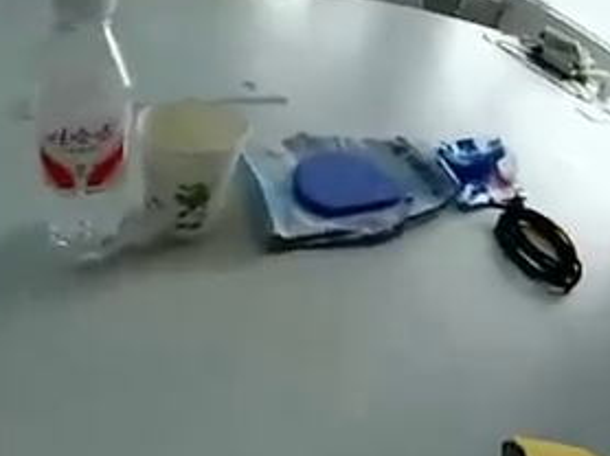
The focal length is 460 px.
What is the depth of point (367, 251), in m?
0.351
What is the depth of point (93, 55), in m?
0.204
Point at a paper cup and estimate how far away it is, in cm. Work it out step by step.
Position in the image: (187, 207)
Edges: (194, 101), (194, 237)
Apparent size = 237 − 101 = 136 px
Actual size ≈ 9.4 cm
Distance from the camera = focal length × actual size ÷ apparent size = 460 × 9.4 ÷ 136 = 31.8 cm
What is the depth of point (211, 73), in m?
0.533
